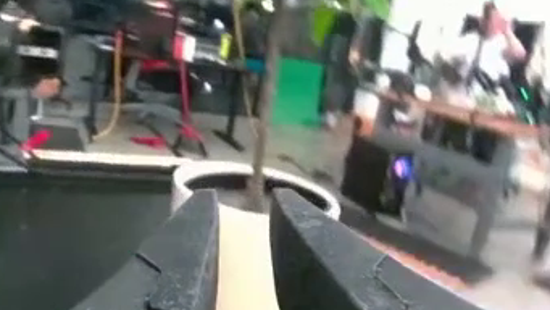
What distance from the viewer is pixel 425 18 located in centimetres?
456.7

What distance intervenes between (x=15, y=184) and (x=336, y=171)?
11.865ft

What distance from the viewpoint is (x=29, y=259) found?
476 millimetres

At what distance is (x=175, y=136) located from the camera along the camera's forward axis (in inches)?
161.10

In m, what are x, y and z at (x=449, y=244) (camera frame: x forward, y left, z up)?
(3.457, -1.060, -0.548)

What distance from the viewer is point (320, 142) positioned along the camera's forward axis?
488.5 cm

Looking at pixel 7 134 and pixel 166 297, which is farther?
pixel 7 134

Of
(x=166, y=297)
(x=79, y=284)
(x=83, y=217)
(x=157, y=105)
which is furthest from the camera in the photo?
(x=157, y=105)

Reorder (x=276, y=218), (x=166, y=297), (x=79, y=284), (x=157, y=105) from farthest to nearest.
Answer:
(x=157, y=105)
(x=79, y=284)
(x=276, y=218)
(x=166, y=297)

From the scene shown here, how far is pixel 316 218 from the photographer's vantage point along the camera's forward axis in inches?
3.62

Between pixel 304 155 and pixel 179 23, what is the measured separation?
1.50 m

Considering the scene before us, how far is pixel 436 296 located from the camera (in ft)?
0.23

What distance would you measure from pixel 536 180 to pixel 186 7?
117.06 inches

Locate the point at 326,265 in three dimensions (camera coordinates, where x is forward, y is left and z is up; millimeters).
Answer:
(75, -7, -15)

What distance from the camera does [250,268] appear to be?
380mm

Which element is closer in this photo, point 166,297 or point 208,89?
point 166,297

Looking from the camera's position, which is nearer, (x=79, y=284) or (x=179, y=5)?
(x=79, y=284)

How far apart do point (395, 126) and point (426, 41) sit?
2.789 feet

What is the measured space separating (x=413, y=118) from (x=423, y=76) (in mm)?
514

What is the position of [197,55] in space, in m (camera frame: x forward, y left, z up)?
(4.474, 0.672, 0.856)

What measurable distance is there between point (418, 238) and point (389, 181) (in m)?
0.45

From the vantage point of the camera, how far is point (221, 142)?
13.990 feet

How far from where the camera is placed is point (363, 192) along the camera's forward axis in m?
3.83
